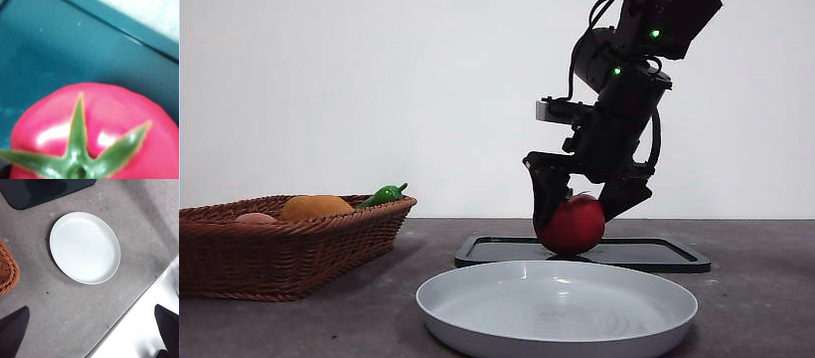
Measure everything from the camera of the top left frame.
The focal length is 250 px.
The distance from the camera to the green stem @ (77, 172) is 7.7 cm.
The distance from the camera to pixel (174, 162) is 8.0 cm.
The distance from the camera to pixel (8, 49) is 16.8 cm.
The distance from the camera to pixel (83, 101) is 8.8 cm.
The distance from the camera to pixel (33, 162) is 8.0 cm.
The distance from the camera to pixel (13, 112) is 15.8 cm.
